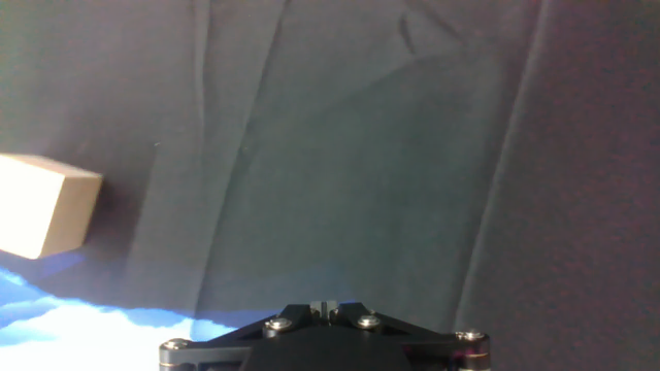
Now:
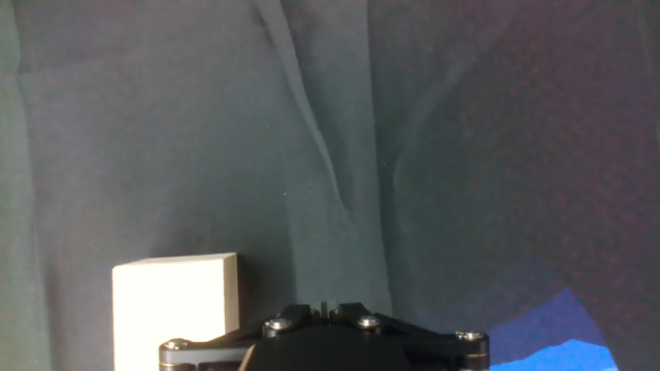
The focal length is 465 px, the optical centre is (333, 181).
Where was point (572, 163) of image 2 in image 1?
[403, 205]
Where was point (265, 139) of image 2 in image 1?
[158, 93]
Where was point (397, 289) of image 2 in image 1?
[219, 250]
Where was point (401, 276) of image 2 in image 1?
[226, 242]
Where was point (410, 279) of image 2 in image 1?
[232, 247]
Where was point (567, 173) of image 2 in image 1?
[395, 212]
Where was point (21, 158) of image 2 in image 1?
out of view
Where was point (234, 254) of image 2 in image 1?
[98, 176]
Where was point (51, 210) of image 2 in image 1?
out of view
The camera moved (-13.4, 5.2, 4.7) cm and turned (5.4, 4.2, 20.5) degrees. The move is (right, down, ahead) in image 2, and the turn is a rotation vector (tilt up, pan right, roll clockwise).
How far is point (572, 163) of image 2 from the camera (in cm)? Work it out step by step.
In image 1: (403, 205)
Lens distortion: small
With the camera's turn undone = (403, 205) rotated by (-5.4, -4.2, -20.5) degrees = (381, 228)
Shift in x = 381 − 572 = -191 px
Pixels from centre = 381 − 333 = 48 px
Depth = (focal length × move right − pixels from centre × move ahead) ÷ shift = (465 × (-13.4) − 48 × 4.7) ÷ (-191) = (-6231 − 225.6) ÷ (-191) = -6456.6 ÷ (-191) = 33.8 cm
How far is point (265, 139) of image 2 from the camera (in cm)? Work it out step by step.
In image 1: (158, 93)
Lens distortion: small
With the camera's turn undone = (158, 93) rotated by (-5.4, -4.2, -20.5) degrees = (107, 209)
Shift in x = 107 − 265 = -158 px
Pixels from centre = 107 − 333 = -226 px
Depth = (focal length × move right − pixels from centre × move ahead) ÷ shift = (465 × (-13.4) − (-226) × 4.7) ÷ (-158) = (-6231 − (-1062.2)) ÷ (-158) = -5168.8 ÷ (-158) = 32.7 cm
